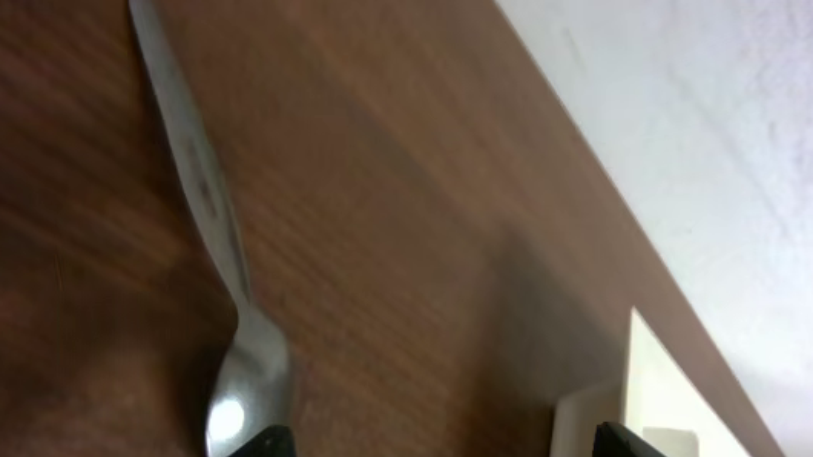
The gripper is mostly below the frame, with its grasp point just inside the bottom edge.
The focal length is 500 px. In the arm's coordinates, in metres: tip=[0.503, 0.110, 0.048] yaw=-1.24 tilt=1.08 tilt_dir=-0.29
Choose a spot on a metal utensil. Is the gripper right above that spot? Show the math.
Metal utensil: pixel (253, 387)
Going straight down, the gripper lands at: (277, 449)
Offset right in the picture ~ -0.011 m
Offset up in the picture ~ 0.015 m
Picture right, in the arm's axes = (cos(yaw), sin(yaw)) = (cos(-1.24), sin(-1.24)) = (0.325, -0.946)
Picture up, in the arm's axes = (-sin(yaw), cos(yaw)) = (0.946, 0.325)
Move = offset right * picture right + offset up * picture up = -0.011 * (0.325, -0.946) + 0.015 * (0.946, 0.325) = (0.011, 0.015) m
Target = tip + move = (0.503, 0.110) + (0.011, 0.015) = (0.514, 0.125) m
Distance to move = sqrt(0.011**2 + 0.015**2) = 0.019 m
Lined up (within 0.02 m)? 0.019 < 0.02, so yes
